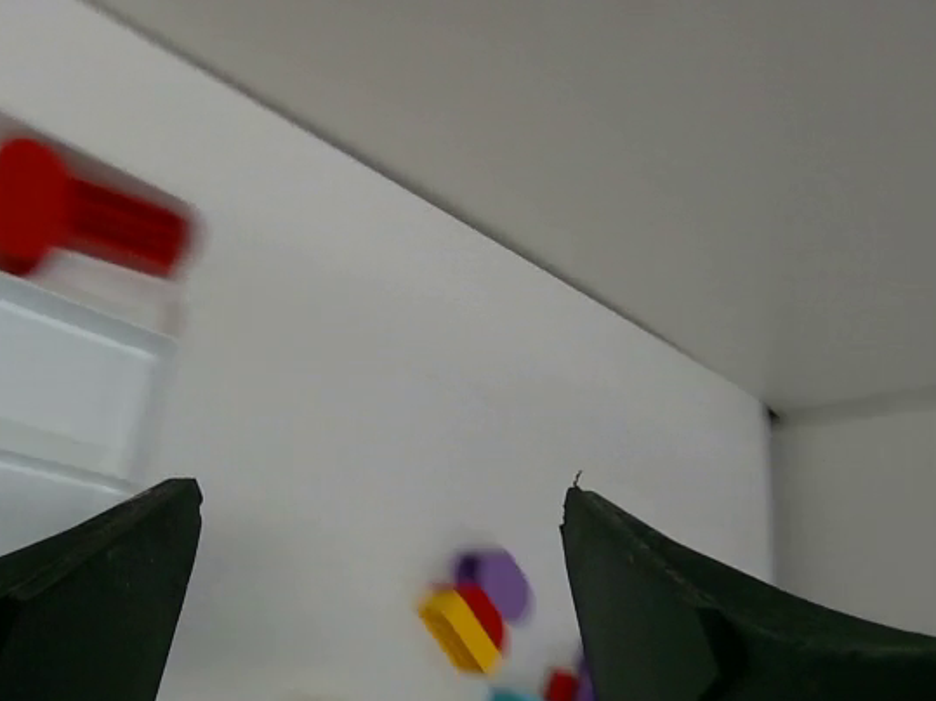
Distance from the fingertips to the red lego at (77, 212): 0.284 m.
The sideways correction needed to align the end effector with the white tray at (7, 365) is 0.195 m to the left.
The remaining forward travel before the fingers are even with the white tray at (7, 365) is 0.155 m.
